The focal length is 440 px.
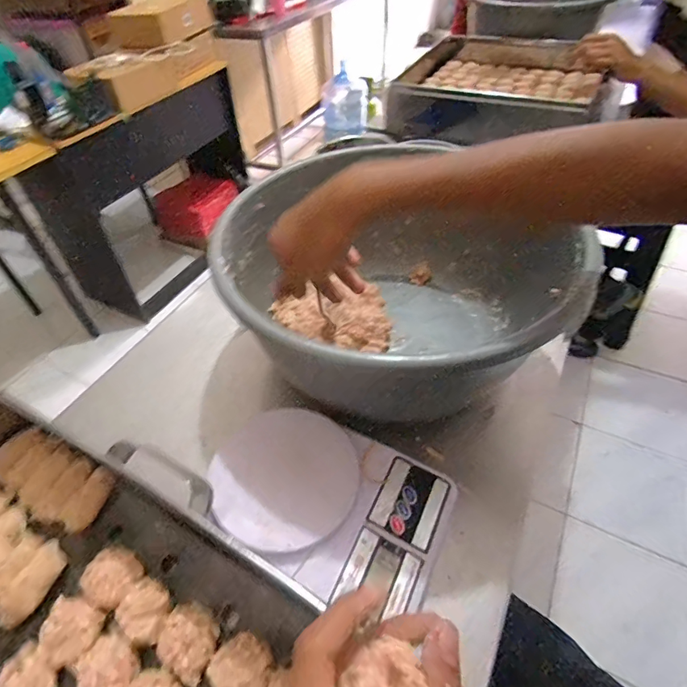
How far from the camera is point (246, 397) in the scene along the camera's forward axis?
522mm

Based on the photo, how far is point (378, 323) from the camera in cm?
54.7

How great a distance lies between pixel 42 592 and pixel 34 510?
0.077 meters

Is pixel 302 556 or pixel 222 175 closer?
pixel 302 556

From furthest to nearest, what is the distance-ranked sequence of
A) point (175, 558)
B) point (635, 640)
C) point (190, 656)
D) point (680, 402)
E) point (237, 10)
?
1. point (237, 10)
2. point (680, 402)
3. point (635, 640)
4. point (175, 558)
5. point (190, 656)

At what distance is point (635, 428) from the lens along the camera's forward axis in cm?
145.1

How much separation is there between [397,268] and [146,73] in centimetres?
126.4

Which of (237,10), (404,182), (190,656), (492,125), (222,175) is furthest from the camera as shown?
(222,175)

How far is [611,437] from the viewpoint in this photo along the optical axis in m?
1.376

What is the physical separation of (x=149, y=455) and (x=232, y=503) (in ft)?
0.276

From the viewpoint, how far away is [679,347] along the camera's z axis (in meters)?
1.666

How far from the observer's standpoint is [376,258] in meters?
0.637

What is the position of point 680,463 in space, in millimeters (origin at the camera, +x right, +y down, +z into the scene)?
(905, 320, 1288)

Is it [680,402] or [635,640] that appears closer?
[635,640]

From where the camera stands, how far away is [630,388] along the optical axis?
152.5 centimetres

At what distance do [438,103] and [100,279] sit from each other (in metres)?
1.514

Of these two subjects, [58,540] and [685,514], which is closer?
[58,540]

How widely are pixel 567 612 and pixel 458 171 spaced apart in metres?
1.143

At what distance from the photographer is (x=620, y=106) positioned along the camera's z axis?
1047 millimetres

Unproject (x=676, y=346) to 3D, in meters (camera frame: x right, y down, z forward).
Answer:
(1.171, 0.005, 1.659)

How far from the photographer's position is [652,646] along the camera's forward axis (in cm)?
111.4

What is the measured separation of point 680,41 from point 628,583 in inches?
56.15

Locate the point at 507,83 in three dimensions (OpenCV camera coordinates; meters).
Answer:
(0.399, -0.642, 1.075)
